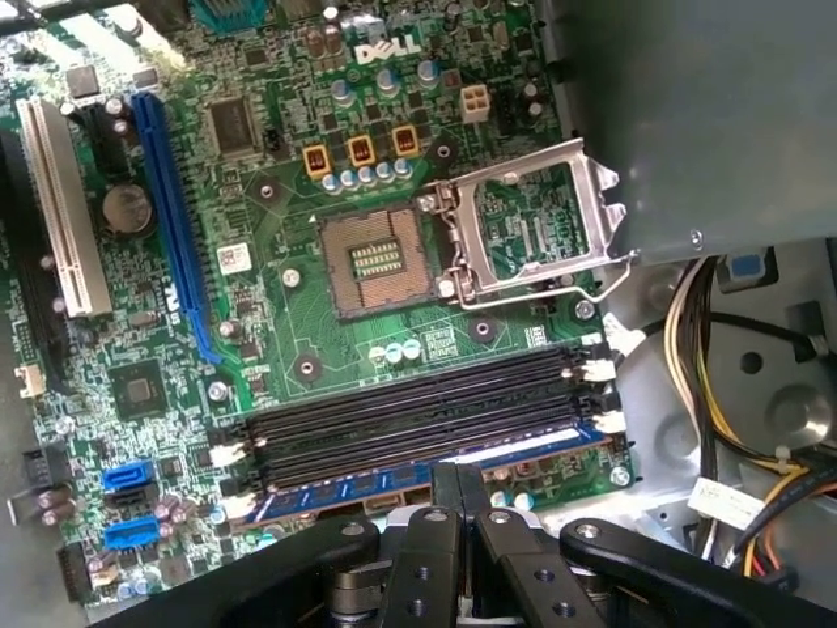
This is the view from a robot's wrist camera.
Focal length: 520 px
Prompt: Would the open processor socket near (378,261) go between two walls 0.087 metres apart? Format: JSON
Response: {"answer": true}

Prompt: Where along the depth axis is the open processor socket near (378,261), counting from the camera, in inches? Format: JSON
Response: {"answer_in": 8.5}

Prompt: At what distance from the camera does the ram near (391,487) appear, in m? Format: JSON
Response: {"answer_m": 0.189}

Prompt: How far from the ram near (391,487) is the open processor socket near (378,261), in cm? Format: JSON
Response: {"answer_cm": 9.0}

